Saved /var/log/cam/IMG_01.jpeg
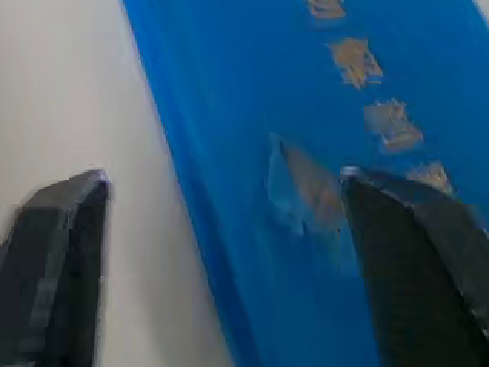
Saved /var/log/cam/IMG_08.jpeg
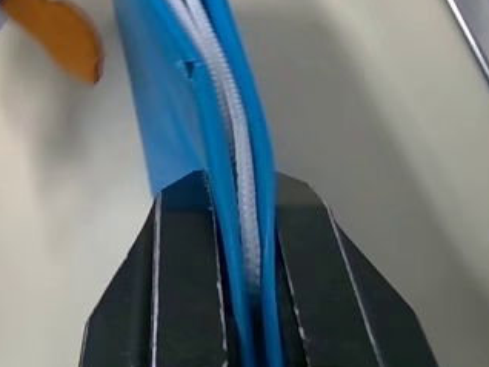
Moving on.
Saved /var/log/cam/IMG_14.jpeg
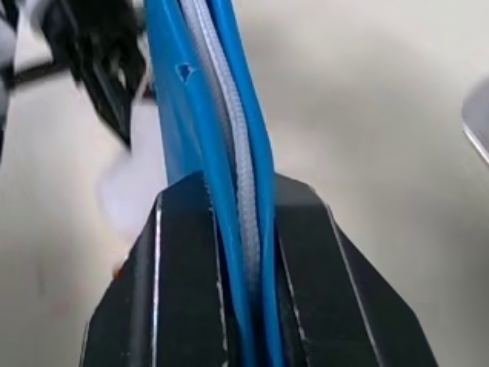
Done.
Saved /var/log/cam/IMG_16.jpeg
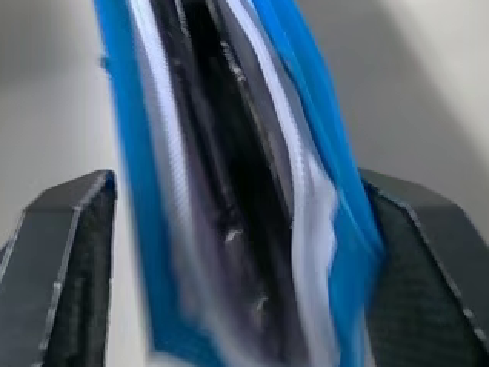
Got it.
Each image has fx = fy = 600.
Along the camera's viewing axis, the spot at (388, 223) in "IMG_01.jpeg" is 84 millimeters out.
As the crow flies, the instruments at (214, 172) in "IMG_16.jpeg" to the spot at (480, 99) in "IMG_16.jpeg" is 121 millimeters.
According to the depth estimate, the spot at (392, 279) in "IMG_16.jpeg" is 81 millimeters from the camera.
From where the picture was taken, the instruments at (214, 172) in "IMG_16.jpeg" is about 98 millimeters away.
